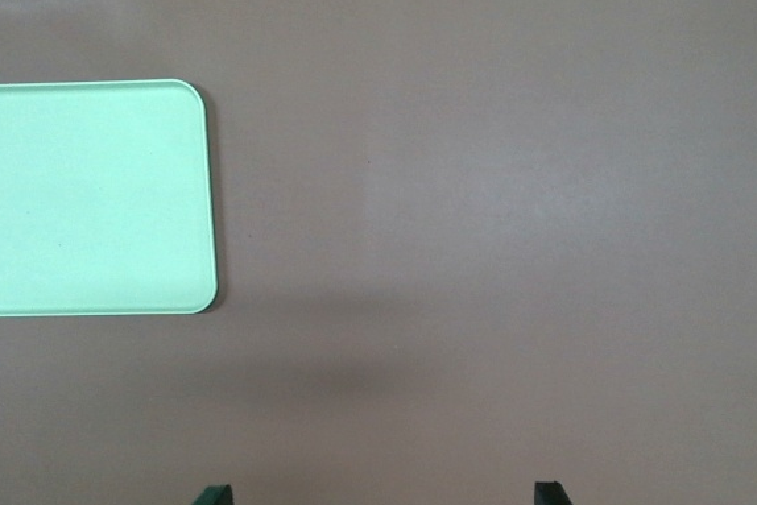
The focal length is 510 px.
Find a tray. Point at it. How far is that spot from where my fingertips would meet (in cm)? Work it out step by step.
Where the fingertips would meet: at (385, 491), depth ≈ 16.4 cm
Tray: at (103, 210), depth ≈ 59.4 cm
Ahead = object depth − fingertip depth = 59.4 − 16.4 = 43.0 cm
Right of the fingertips ≈ -35.9 cm
Down from the fingertips ≈ -17.1 cm
Distance = √(ahead² + right² + down²) = √(43.0² + (-35.9)² + (-17.1)²) = 58.6 cm
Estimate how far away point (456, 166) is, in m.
0.575
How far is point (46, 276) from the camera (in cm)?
60.5
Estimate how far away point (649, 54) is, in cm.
55.0
